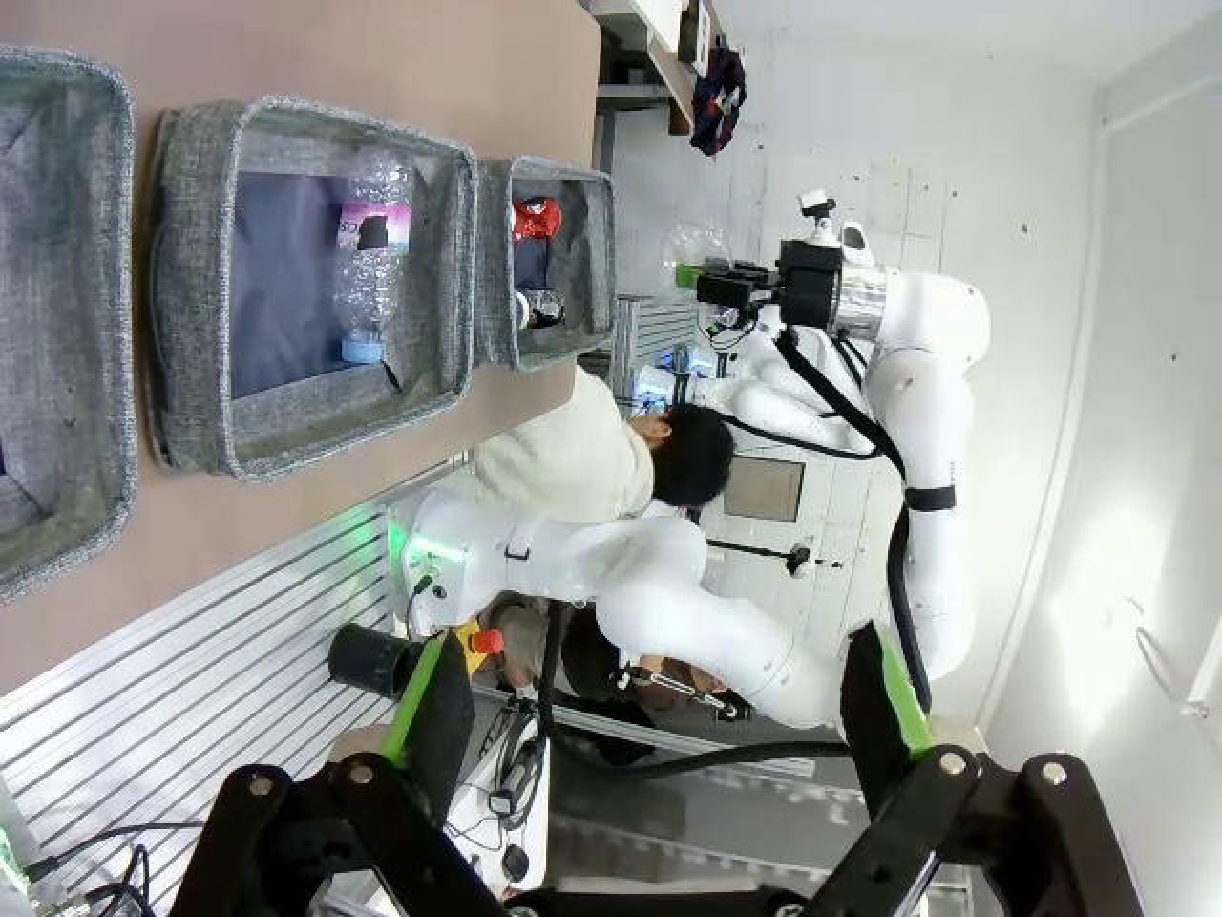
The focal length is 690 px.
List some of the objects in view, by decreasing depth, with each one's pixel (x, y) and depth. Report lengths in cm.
gray fabric basket: [583, 268]; 87.7 cm
clear plastic bottle: [375, 220]; 46.6 cm
gray fabric basket: [195, 423]; 33.9 cm
gray fabric basket: [67, 425]; 27.8 cm

